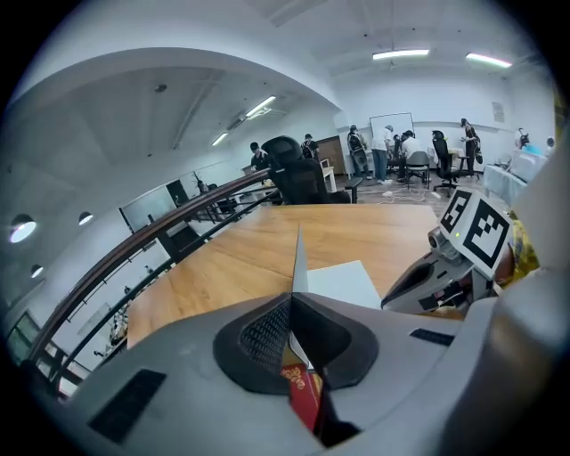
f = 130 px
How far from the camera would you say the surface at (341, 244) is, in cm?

about 38.6 centimeters

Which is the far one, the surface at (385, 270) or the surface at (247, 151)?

the surface at (247, 151)

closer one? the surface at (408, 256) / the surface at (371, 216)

the surface at (408, 256)

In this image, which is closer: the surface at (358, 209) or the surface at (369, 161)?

the surface at (358, 209)

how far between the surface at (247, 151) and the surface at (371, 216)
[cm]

about 570.4 centimeters

